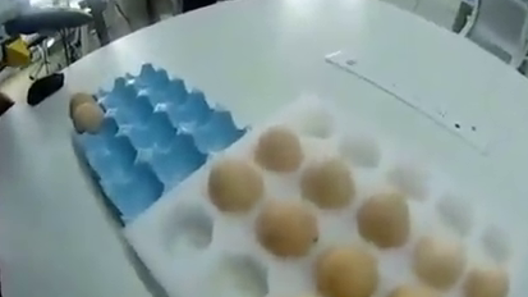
Vertical direction in the photo, the tan egg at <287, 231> to the blue egg tray at <161, 131>: up.
Along the image's vertical axis, the blue egg tray at <161, 131> is displaced from the white tray at <201, 252> in this direction: up.
The side of the image the tan egg must move toward to reach the blue egg tray at <161, 131> is the left.
The tan egg, as compared with the white tray at <201, 252>, is found further to the right in the image.
